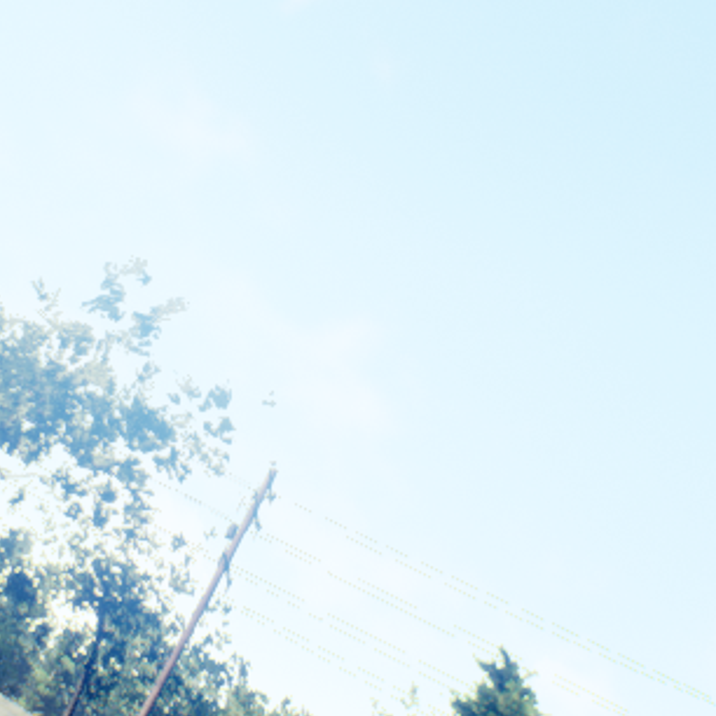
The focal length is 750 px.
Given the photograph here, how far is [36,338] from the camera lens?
95.6 ft

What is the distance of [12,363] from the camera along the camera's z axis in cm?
2665

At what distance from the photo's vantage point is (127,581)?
56.4 meters

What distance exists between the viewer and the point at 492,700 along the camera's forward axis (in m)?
43.7

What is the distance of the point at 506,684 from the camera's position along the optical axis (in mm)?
42835

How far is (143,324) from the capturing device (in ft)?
104
